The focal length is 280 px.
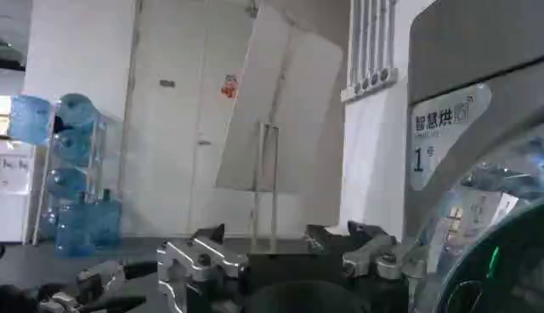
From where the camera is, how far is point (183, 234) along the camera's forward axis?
2.334m

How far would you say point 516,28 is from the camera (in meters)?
0.306

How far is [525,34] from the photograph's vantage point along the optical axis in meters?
0.296

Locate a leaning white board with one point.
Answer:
(272, 110)

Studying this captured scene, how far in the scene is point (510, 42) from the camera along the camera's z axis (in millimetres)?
310
